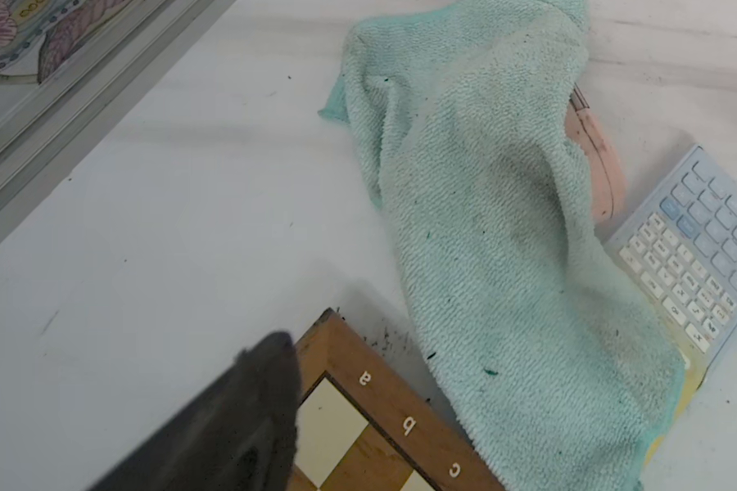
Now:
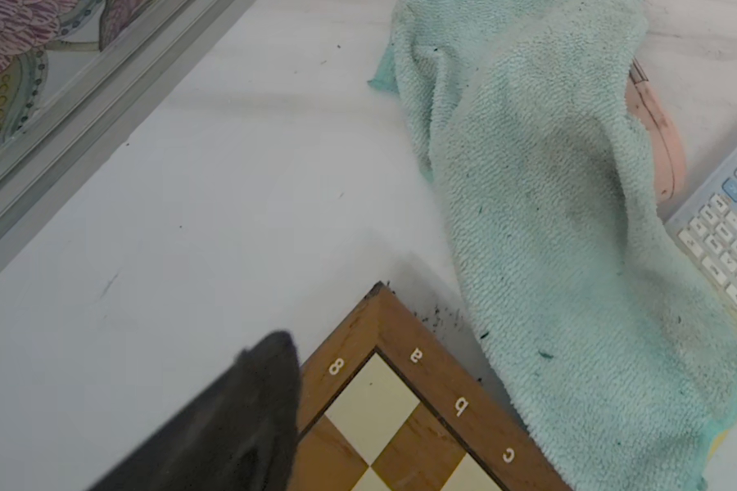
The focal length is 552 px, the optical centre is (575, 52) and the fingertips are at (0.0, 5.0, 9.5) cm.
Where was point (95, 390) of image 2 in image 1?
[34, 430]
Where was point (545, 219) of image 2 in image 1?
[491, 242]
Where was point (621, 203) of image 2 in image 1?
[561, 224]
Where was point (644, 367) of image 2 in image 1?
[584, 379]
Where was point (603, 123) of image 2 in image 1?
[544, 150]
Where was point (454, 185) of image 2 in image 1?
[402, 211]
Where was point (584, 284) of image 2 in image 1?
[527, 302]
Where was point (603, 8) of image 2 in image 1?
[546, 40]
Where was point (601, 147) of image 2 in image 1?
[543, 172]
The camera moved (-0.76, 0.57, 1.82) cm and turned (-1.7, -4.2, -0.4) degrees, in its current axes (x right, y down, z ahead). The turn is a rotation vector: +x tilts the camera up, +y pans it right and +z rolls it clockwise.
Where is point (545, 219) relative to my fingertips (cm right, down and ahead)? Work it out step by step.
In image 1: (491, 242)
Lens distortion: small
With the camera's turn undone = (491, 242) rotated by (1.7, 4.2, 0.4) degrees = (531, 222)
Disparity in x = 531 − 545 = -14 px
Pixels from centre = 531 − 575 = -44 px
Depth = (focal length × move right − pixels from centre × move ahead) ÷ disparity = (552 × (-0.76) − (-44) × 1.82) ÷ (-14) = (-419.52 − (-80.08)) ÷ (-14) = -339.44 ÷ (-14) = 24.2 cm
Right of the camera ≈ -1.3 cm
Down from the camera ≈ 6.9 cm
From the fingertips = (right, down, depth) − fingertips = (-1.3, 6.9, 24.2) − (0.0, 5.0, 9.5) = (-1.3, 1.9, 14.7) cm
Between the fingers? no
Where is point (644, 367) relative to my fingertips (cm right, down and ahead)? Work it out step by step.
In image 1: (584, 379)
Lens distortion: small
With the camera's turn undone = (584, 379) rotated by (1.7, 4.2, 0.4) degrees = (622, 359)
Disparity in x = 622 − 644 = -22 px
Pixels from centre = 622 − 575 = 47 px
Depth = (focal length × move right − pixels from centre × move ahead) ÷ disparity = (552 × (-0.76) − 47 × 1.82) ÷ (-22) = (-419.52 − 85.54) ÷ (-22) = -505.06 ÷ (-22) = 23.0 cm
Right of the camera ≈ 2.9 cm
Down from the camera ≈ 12.3 cm
From the fingertips = (right, down, depth) − fingertips = (2.9, 12.3, 23.0) − (0.0, 5.0, 9.5) = (2.9, 7.3, 13.5) cm
Between the fingers? no
